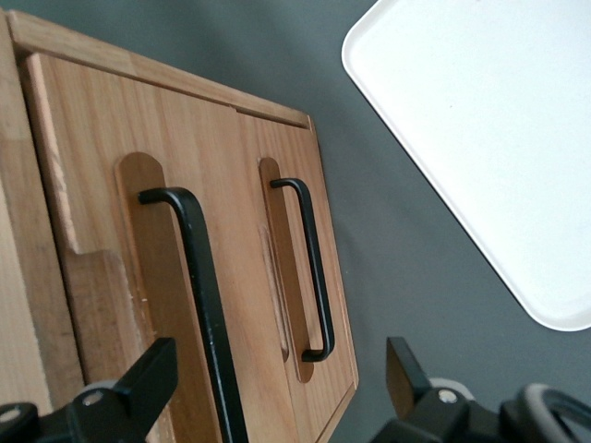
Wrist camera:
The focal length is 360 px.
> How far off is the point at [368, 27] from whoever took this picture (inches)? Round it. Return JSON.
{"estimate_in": 15}
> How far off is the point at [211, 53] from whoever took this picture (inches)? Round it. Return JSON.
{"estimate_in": 19}
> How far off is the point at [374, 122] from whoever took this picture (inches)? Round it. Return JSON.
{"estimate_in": 16}
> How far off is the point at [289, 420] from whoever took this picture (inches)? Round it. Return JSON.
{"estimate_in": 11}
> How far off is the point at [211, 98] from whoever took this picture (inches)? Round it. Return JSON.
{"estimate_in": 10}
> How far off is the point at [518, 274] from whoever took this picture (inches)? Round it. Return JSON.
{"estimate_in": 14}
